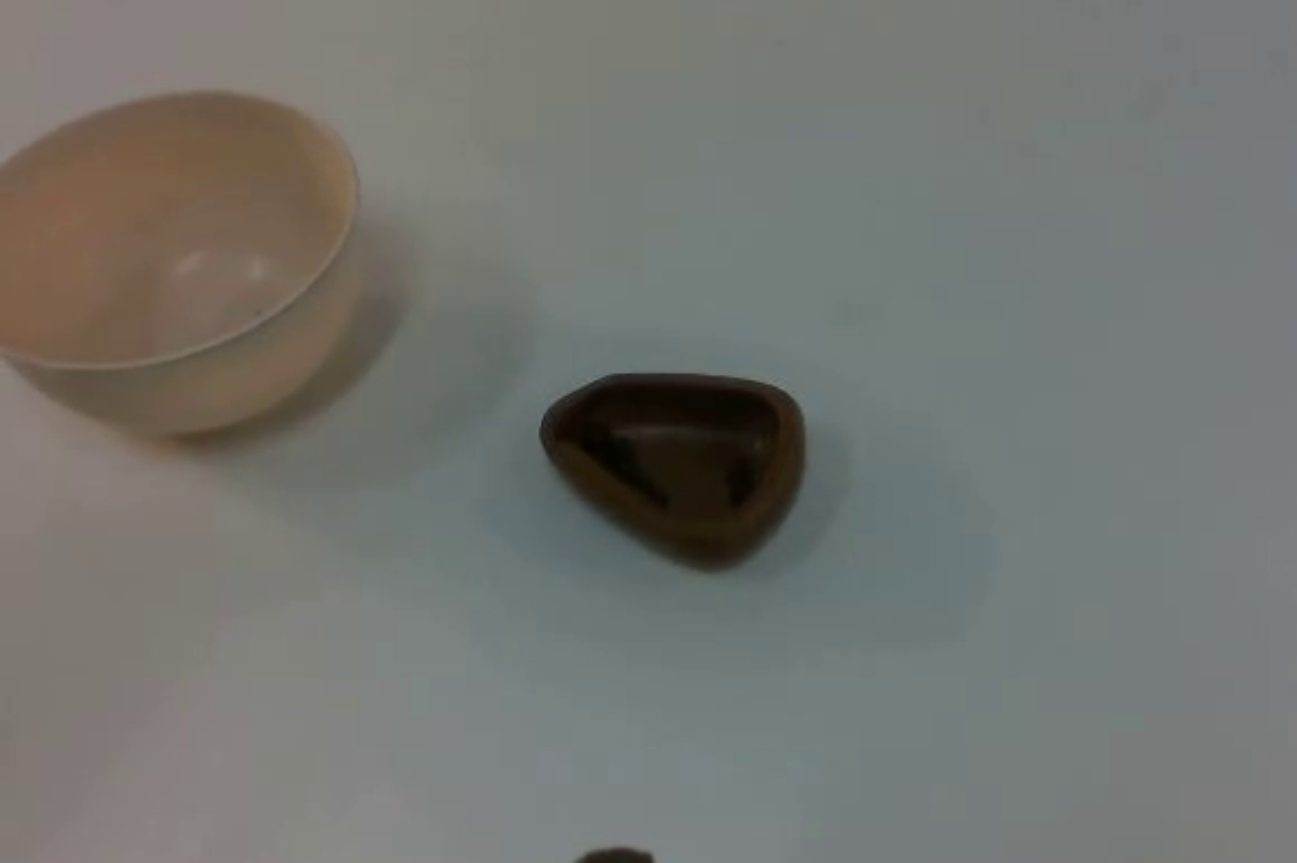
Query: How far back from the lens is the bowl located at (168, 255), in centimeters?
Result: About 54.9cm
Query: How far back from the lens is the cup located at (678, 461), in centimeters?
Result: About 49.0cm
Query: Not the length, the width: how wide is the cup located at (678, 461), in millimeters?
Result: About 89mm
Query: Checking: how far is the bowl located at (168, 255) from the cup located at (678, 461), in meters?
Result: About 0.230m
